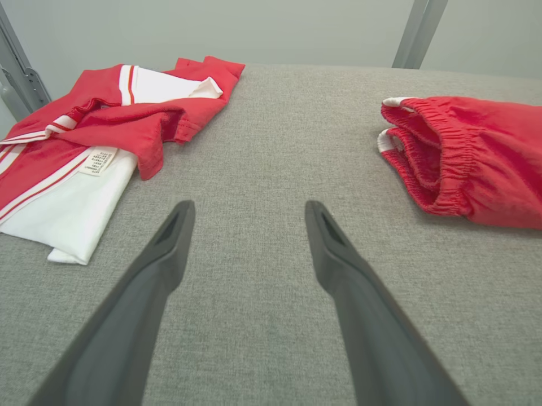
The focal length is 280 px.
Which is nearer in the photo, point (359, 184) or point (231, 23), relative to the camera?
point (359, 184)

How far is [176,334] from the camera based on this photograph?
0.511 ft

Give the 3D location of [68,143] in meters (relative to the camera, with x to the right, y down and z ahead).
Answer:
(-0.191, -0.056, 0.236)

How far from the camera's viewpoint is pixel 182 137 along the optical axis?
0.756 feet

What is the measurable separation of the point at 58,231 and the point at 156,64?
65.2 cm

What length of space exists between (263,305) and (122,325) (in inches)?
4.64

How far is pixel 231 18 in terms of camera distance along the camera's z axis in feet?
2.024

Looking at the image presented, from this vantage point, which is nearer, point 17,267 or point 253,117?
point 17,267

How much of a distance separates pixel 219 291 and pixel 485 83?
0.458m

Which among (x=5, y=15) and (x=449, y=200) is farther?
(x=5, y=15)

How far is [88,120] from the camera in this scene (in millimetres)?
247

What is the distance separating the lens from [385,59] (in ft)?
2.310

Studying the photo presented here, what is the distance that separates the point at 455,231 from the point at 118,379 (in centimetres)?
22.7

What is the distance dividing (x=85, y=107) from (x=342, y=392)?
1.000 feet

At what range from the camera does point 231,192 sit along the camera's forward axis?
0.220m

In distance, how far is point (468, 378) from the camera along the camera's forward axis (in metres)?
0.159

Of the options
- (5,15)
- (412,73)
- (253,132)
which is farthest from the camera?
(5,15)

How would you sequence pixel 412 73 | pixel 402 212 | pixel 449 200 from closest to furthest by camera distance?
pixel 449 200 < pixel 402 212 < pixel 412 73

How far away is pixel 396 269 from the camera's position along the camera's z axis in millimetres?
190

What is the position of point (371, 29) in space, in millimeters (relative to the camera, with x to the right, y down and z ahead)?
(235, -409, 652)

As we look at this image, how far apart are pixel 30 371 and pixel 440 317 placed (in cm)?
24.0

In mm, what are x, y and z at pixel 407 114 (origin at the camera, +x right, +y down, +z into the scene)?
(118, -77, 247)

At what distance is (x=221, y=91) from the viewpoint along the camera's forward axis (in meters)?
0.297
